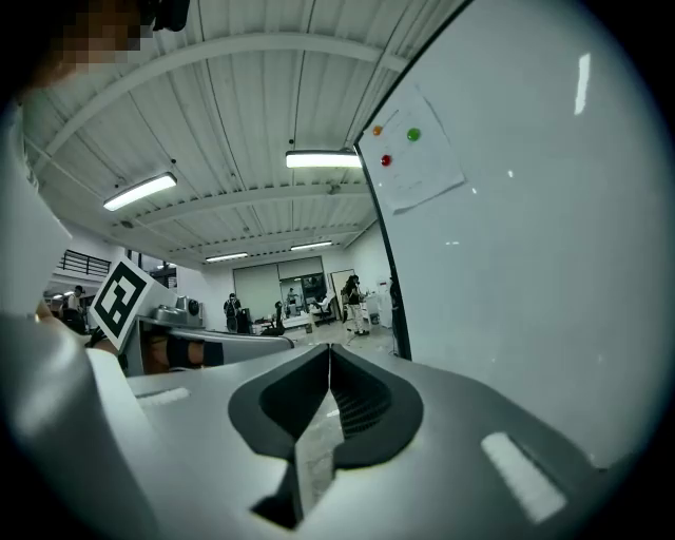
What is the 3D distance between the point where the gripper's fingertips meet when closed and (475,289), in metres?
0.285

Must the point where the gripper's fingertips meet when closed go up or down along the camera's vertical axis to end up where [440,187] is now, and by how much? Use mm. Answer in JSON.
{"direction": "up", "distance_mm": 210}

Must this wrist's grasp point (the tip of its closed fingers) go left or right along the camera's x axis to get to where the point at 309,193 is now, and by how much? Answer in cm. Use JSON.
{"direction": "left", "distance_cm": 40.4}

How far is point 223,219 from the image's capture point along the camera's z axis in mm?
2672

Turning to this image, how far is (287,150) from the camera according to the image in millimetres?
1649

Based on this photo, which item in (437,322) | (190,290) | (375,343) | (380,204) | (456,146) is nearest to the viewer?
(456,146)

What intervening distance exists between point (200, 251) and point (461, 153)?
191.78 inches

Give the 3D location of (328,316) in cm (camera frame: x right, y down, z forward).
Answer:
(-20.0, 150.5, 457.6)

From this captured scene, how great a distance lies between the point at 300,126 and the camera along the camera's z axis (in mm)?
1355

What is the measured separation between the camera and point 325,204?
120.87 inches

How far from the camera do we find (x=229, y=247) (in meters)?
3.591

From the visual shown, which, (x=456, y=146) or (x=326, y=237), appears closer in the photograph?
(x=456, y=146)

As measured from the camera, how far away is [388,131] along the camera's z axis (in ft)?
1.138

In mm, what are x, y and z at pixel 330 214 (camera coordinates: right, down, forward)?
(-107, -1179, 3543)

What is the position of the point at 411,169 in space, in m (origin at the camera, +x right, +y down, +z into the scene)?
(0.177, -0.224, 0.314)

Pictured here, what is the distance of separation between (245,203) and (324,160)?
1.382 metres

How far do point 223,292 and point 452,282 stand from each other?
5277 mm

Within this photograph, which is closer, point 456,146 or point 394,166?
point 456,146

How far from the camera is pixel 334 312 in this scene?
4591 millimetres

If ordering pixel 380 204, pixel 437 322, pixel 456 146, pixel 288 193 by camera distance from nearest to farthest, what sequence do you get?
1. pixel 456 146
2. pixel 437 322
3. pixel 380 204
4. pixel 288 193

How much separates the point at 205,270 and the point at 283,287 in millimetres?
2485

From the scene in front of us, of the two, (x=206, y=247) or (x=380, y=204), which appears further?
(x=206, y=247)

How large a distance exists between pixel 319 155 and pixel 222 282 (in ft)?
14.560

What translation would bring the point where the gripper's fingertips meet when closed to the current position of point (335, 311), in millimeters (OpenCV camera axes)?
(25, 1290, 4472)

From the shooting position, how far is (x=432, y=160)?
0.862 feet

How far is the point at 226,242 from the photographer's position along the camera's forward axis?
11.618 feet

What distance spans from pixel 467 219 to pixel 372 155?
1.136 ft
